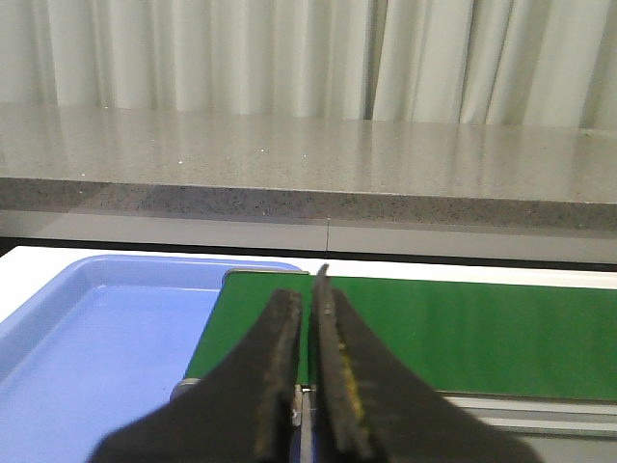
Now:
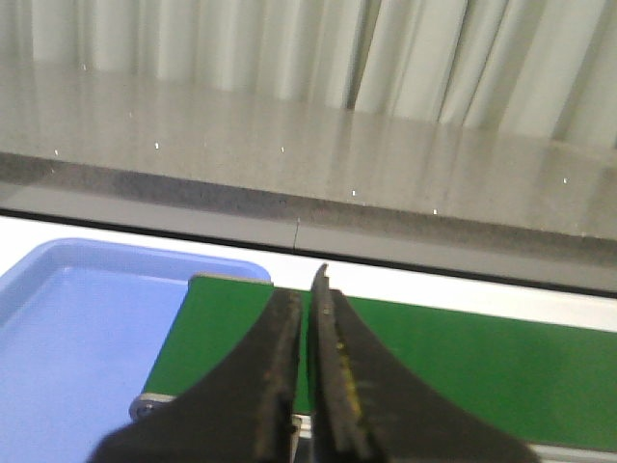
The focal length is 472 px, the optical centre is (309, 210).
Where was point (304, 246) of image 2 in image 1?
[337, 248]
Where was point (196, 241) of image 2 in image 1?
[227, 252]
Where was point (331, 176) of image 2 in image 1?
[357, 174]
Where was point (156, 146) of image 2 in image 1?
[180, 163]
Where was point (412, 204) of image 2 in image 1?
[444, 192]
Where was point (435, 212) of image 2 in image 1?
[470, 196]
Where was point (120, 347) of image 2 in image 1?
[159, 354]
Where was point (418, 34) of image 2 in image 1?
[429, 37]
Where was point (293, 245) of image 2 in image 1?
[326, 248]
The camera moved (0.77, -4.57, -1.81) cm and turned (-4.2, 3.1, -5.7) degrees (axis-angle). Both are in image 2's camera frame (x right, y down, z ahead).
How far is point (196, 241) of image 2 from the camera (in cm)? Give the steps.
In image 1: (227, 252)
Lens distortion: small
Corrected for the turn = (227, 252) rotated by (4.2, -3.1, 5.7) degrees = (199, 208)
Disparity in y = 208 - 241 = -33 px
Pixels from centre = 208 - 210 = -2 px
Depth = (focal length * move down - pixels from centre * move ahead) / disparity = (472 * (-4.57) - (-2) * (-1.81)) / (-33) = (-2157.04 - 3.62) / (-33) = -2160.66 / (-33) = 65.5 cm
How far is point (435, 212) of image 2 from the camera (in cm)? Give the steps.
In image 1: (470, 196)
Lens distortion: small
Corrected for the turn = (470, 196) rotated by (4.2, -3.1, 5.7) degrees = (445, 176)
Disparity in y = 176 - 212 = -36 px
Pixels from centre = 176 - 210 = -34 px
Depth = (focal length * move down - pixels from centre * move ahead) / disparity = (472 * (-4.57) - (-34) * (-1.81)) / (-36) = (-2157.04 - 61.54) / (-36) = -2218.58 / (-36) = 61.6 cm
